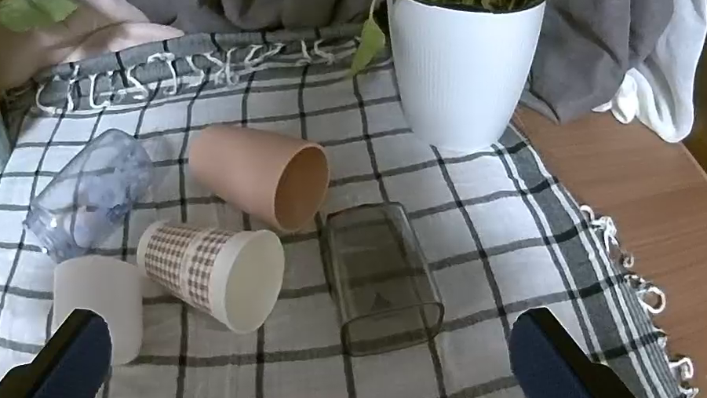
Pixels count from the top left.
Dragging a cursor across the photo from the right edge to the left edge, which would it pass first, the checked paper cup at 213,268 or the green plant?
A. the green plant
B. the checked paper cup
A

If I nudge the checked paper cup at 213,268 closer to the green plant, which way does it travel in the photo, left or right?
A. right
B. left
A

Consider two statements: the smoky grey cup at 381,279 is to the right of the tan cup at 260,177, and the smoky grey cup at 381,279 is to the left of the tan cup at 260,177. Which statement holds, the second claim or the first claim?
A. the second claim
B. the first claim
B

